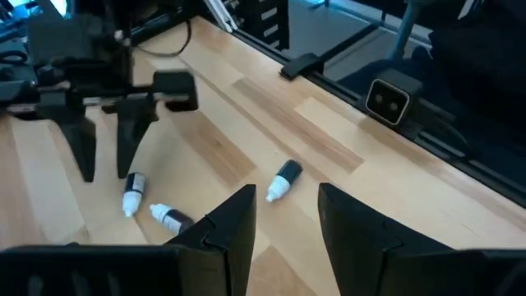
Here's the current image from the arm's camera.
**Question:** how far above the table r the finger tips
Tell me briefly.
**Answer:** The tips are 0.143 meters up.

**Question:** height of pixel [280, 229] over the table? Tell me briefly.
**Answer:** Its height is 0.000 meters.

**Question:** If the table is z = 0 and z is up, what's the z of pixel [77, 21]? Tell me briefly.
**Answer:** Its height is 0.159 meters.

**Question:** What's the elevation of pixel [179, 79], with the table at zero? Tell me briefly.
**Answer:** Its height is 0.087 meters.

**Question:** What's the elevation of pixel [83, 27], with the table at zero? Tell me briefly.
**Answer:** It's 0.155 meters up.

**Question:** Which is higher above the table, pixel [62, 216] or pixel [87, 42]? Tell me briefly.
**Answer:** Pixel [87, 42] is higher.

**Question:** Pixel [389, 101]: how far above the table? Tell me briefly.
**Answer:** Its height is 0.035 meters.

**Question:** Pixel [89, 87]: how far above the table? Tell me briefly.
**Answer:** Its height is 0.098 meters.

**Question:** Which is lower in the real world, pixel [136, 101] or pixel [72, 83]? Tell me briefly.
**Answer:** It's pixel [136, 101].

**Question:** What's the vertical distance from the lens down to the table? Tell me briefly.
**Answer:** The camera is at 0.242 meters.

